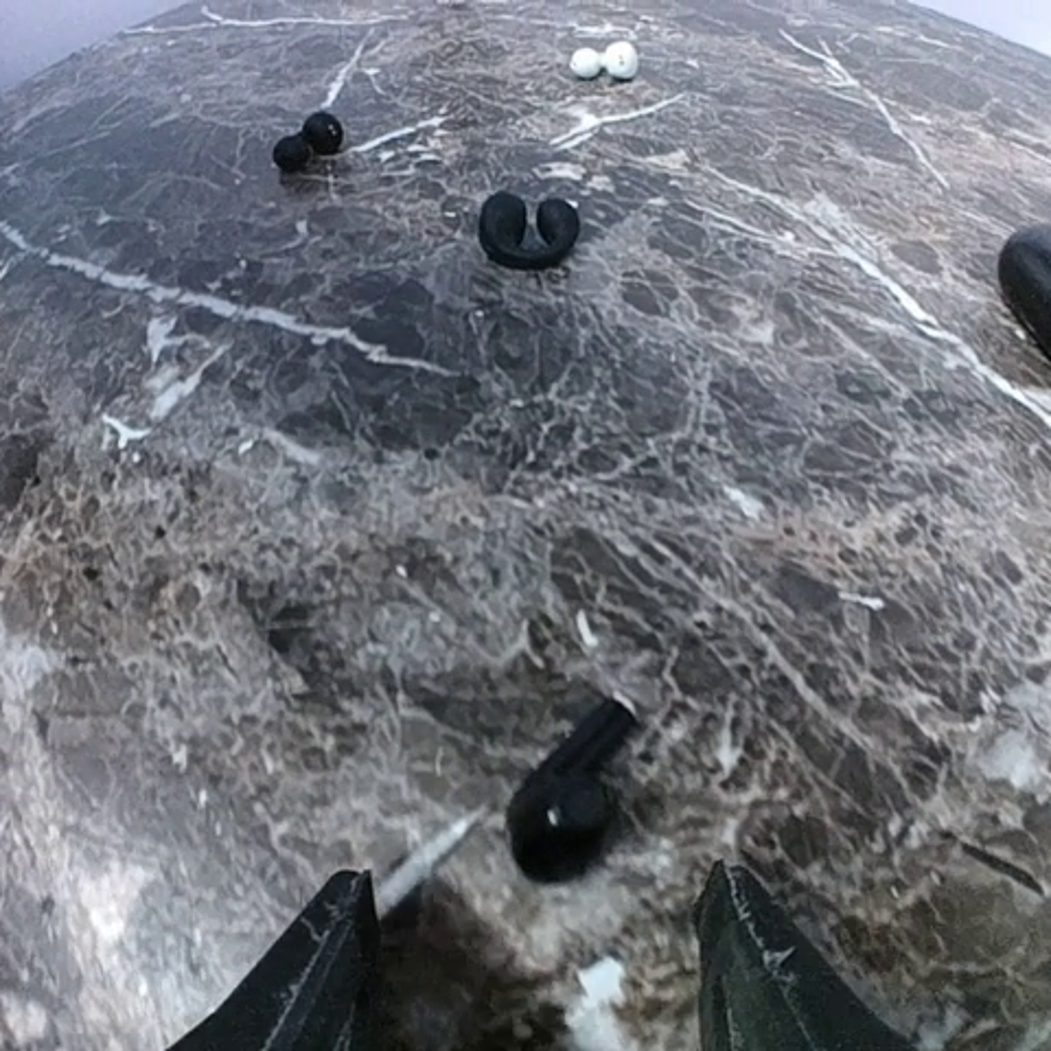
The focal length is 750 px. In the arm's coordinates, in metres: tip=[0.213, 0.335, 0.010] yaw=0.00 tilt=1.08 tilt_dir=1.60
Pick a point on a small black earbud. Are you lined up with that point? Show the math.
Small black earbud: pixel (563, 811)
Going straight down, the gripper lands at: (539, 913)
Gap right in the image ≈ 0.004 m
Gap up in the image ≈ 0.013 m
Image right, in the arm's axes = (cos(yaw), sin(yaw)) = (cos(0.00), sin(0.00)) = (1.000, 0.000)
Image up, in the arm's axes = (-sin(yaw), cos(yaw)) = (0.000, 1.000)
Move = gap right · image right + gap up · image up = 0.004 · (1.000, 0.000) + 0.013 · (0.000, 1.000) = (0.004, 0.013) m
Goal = tip + move = (0.213, 0.335) + (0.004, 0.013) = (0.217, 0.348) m
Distance to move = √(0.004² + 0.013²) = 0.014 m
Lined up (within 0.02 m)? 0.014 < 0.02, so yes
